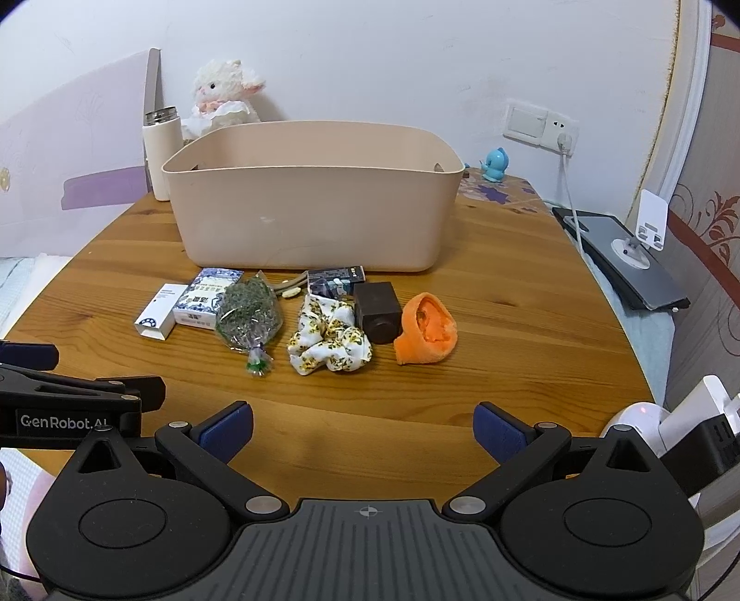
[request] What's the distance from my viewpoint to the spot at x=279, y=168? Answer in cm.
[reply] 25.7 centimeters
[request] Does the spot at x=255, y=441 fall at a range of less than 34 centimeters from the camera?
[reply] yes
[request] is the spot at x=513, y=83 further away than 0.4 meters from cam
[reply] yes
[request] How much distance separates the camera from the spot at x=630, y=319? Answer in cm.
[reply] 50.0 centimeters
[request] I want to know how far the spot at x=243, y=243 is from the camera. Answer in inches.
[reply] 12.5 inches
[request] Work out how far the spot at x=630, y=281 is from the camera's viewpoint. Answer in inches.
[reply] 19.4 inches
